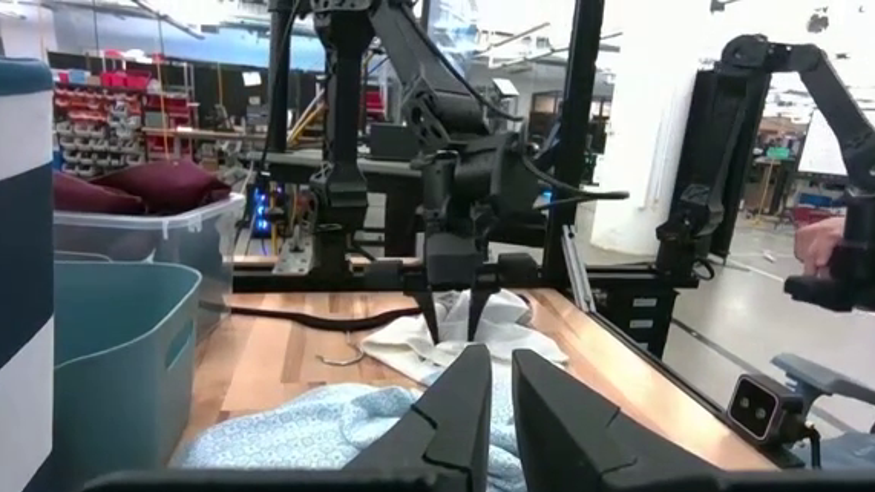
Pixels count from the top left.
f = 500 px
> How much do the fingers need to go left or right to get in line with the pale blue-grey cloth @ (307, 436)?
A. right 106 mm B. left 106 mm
B
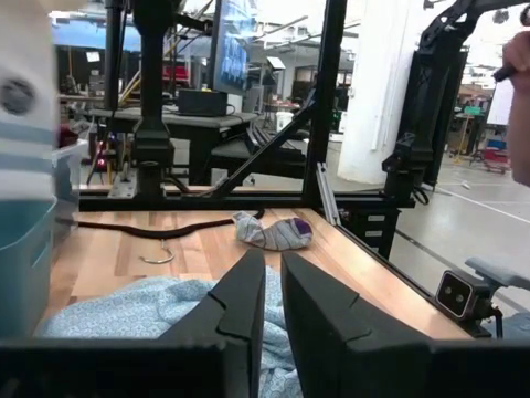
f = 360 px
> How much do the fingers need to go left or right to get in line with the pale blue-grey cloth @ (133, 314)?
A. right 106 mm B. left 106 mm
B
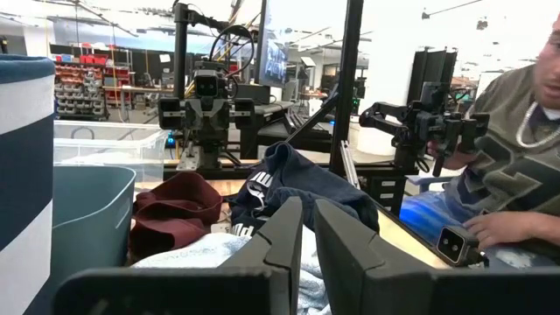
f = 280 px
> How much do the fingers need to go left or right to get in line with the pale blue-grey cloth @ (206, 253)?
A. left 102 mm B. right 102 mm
A
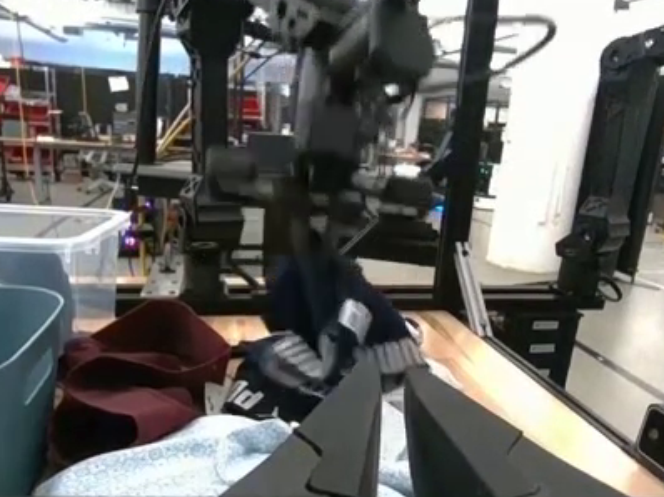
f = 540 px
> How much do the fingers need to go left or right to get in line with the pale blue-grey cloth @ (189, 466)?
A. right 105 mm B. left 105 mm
B
